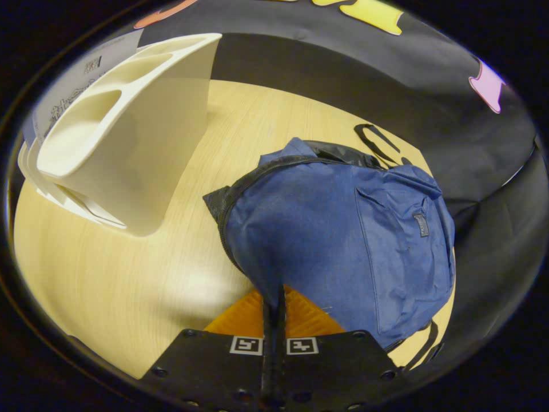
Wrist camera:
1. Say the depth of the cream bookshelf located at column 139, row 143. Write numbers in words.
ten centimetres
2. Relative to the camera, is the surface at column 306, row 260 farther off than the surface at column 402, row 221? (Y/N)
N
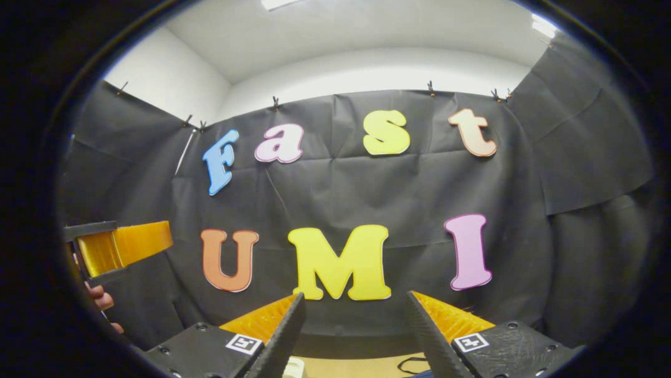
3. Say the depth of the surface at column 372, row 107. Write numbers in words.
eighty-five centimetres
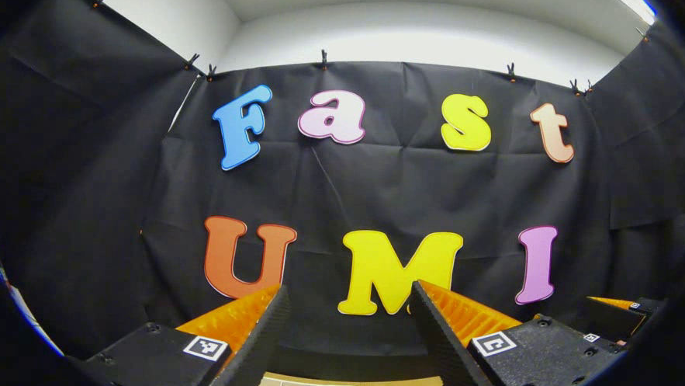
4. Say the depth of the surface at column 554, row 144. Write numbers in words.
fifty-two centimetres
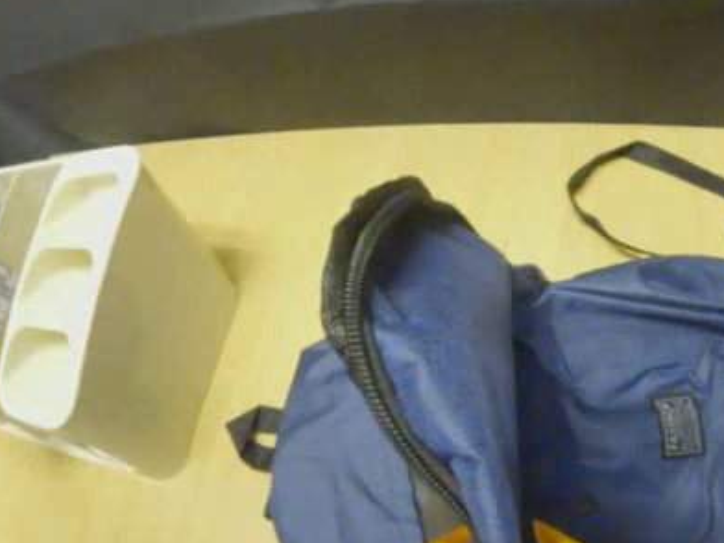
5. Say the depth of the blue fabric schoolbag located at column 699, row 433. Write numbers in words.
thirty-two centimetres
